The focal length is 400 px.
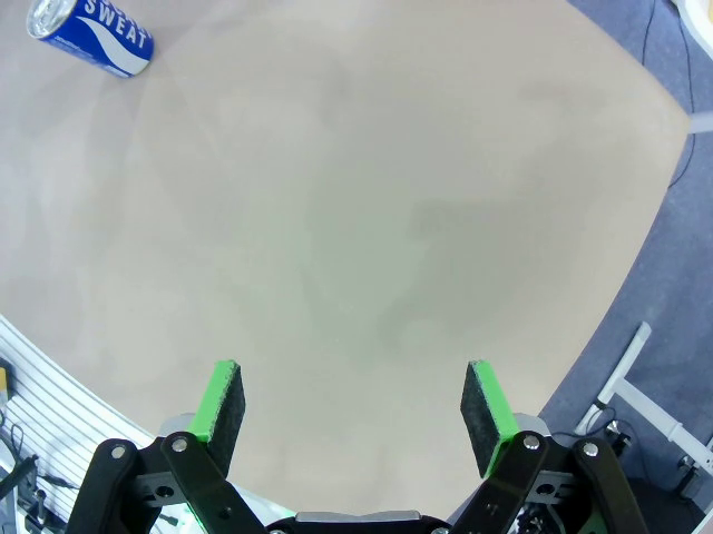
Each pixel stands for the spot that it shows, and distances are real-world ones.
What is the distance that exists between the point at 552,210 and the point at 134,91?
1.373 ft

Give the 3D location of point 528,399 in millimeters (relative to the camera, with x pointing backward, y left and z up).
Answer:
(-376, -176, -128)

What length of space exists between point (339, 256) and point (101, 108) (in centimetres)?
28.8

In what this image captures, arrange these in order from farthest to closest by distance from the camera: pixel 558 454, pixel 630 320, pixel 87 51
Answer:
pixel 630 320, pixel 87 51, pixel 558 454

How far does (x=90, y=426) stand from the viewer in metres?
0.515

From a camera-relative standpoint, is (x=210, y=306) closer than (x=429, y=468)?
Yes

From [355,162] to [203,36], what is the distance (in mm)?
196

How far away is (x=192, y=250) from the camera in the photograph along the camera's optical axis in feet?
1.131

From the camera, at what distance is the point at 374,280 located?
13.82 inches

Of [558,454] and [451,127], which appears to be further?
[451,127]

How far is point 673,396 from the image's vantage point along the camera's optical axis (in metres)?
1.373

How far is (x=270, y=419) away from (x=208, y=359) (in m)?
0.085

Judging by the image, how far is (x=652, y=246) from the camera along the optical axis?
125.2 centimetres

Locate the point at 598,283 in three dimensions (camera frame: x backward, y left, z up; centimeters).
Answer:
(-35.5, -24.3, -0.7)

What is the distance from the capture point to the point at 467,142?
33.0 centimetres

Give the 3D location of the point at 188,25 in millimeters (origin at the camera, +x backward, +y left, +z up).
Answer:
(-308, 164, 243)

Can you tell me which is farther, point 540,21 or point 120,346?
point 120,346

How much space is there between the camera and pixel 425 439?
381 millimetres

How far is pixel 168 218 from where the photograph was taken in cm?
34.0

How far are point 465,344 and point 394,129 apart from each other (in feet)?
0.673

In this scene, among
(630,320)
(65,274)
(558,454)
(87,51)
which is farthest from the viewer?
(630,320)

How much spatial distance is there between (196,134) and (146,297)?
163mm

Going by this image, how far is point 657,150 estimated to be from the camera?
1.092 feet
